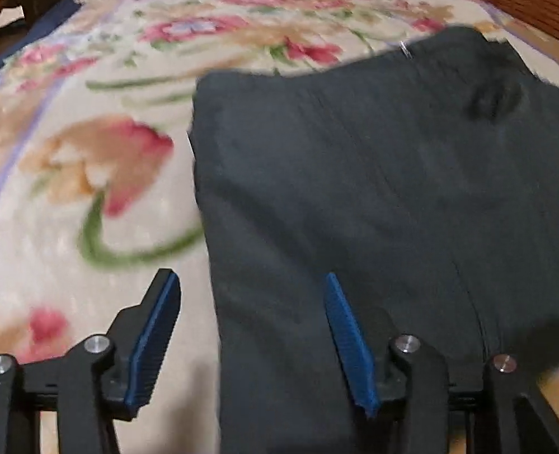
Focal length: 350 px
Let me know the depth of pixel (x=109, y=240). Around 20.7 cm.
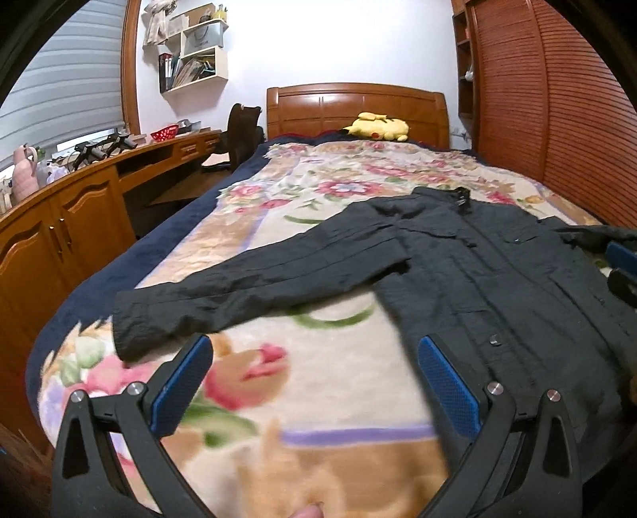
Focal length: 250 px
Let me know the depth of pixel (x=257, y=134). Around 146.7 cm.
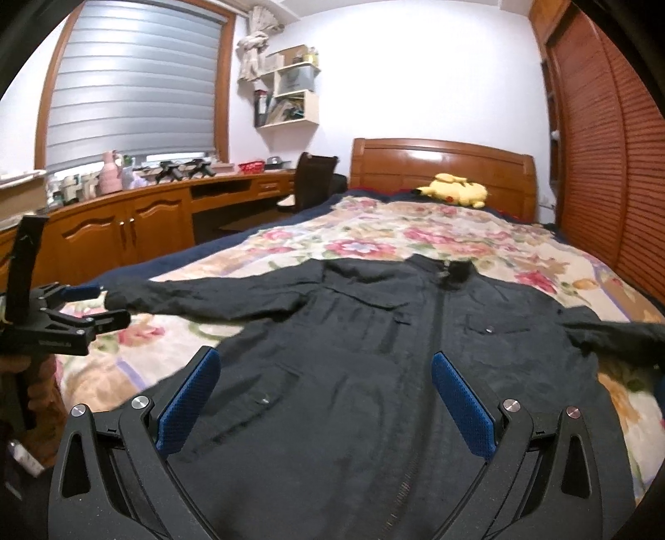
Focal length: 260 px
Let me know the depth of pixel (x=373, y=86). Around 165.4 cm.
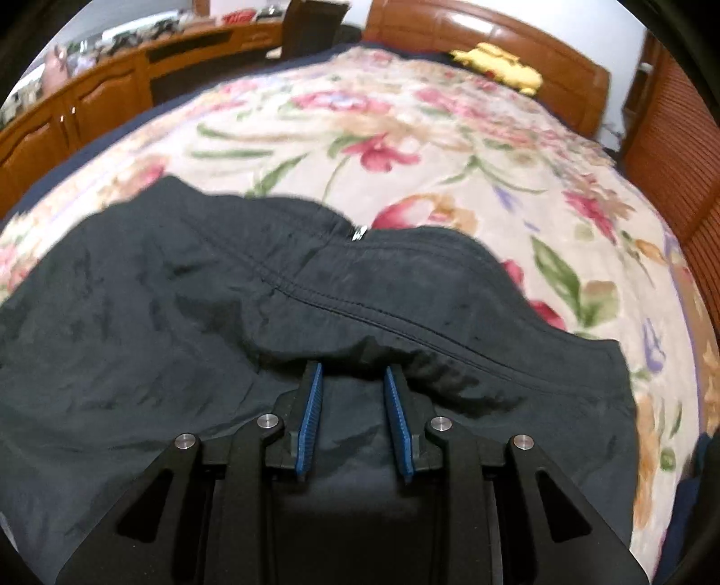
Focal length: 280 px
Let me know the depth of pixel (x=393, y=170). Around 29.8 cm.
